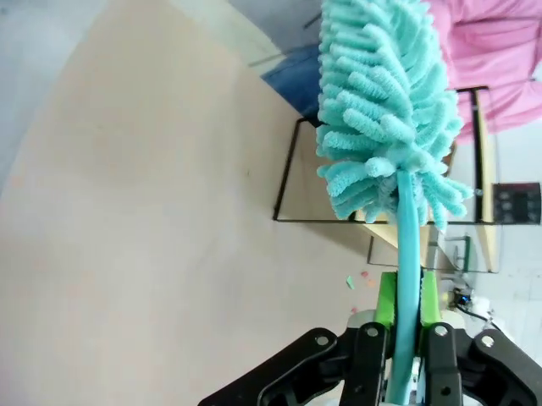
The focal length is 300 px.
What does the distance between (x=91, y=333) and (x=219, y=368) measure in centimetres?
25.1

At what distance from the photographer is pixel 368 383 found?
0.254ft

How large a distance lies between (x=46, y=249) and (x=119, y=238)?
0.10m

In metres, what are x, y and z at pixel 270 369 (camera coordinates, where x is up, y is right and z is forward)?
(-0.047, -0.002, 0.088)

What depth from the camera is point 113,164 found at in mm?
328

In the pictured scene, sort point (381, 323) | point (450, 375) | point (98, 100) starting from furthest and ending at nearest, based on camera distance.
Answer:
1. point (98, 100)
2. point (381, 323)
3. point (450, 375)

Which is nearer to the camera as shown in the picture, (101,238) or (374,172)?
(374,172)

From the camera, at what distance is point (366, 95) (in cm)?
14.4

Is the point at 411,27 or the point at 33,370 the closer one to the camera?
the point at 411,27

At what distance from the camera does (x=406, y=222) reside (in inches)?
5.13

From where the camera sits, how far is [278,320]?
25.19 inches

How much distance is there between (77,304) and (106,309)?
0.04m

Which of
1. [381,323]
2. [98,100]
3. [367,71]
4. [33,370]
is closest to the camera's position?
[381,323]

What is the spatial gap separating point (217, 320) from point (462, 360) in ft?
1.45

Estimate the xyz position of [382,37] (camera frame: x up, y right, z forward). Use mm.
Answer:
(101, 58, 143)

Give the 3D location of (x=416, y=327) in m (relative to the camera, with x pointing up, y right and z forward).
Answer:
(-0.044, 0.056, 0.110)

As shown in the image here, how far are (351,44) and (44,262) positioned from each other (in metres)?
0.33

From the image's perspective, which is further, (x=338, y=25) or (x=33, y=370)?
(x=33, y=370)

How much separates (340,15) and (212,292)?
423mm

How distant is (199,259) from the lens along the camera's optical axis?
45.1cm

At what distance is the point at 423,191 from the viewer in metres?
0.15

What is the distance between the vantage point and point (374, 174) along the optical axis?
138 millimetres

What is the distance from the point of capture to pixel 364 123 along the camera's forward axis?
0.14 meters
